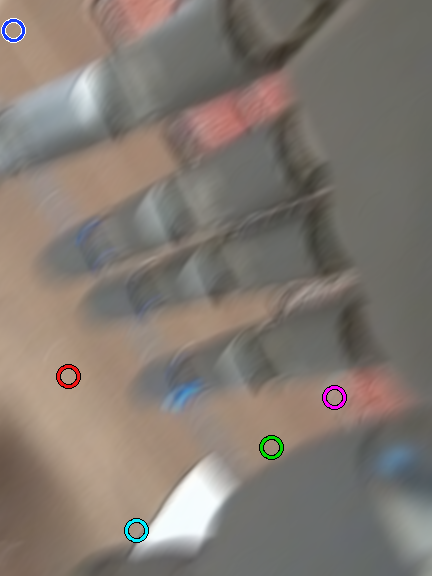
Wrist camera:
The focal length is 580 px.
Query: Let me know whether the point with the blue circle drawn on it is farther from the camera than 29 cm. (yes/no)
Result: Yes.
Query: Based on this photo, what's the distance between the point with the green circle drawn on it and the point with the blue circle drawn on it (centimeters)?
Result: 35.6 cm.
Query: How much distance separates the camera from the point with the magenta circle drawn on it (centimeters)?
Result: 61.8 cm.
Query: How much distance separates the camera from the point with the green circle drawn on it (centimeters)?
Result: 44.3 cm.
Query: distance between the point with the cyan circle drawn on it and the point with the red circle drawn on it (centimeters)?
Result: 8.0 cm.
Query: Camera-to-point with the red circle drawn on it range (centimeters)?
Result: 28.9 cm.
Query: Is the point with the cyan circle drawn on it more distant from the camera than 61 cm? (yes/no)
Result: No.
